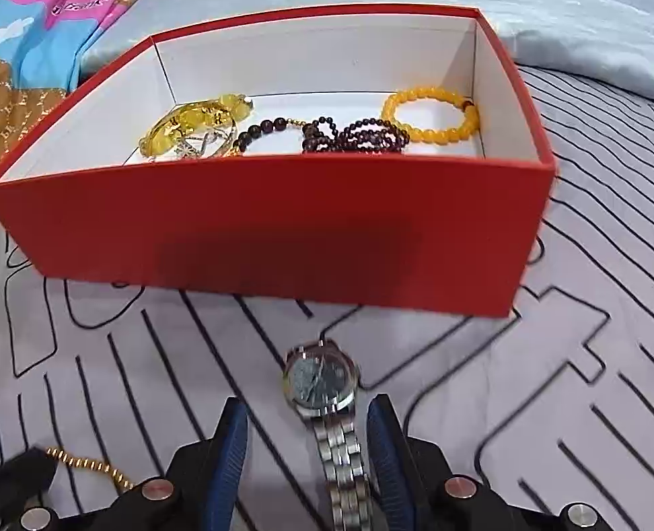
the silver watch at (328, 394) vs the point at (400, 446) farther: The silver watch at (328, 394).
camera depth of the point at (169, 45): 10.3 in.
more distant of the point at (116, 81) / the point at (592, 226): The point at (116, 81).
dist the silver watch at (328, 394) to the point at (592, 226): 5.7 in.
the point at (517, 171) z-depth: 3.8 in.
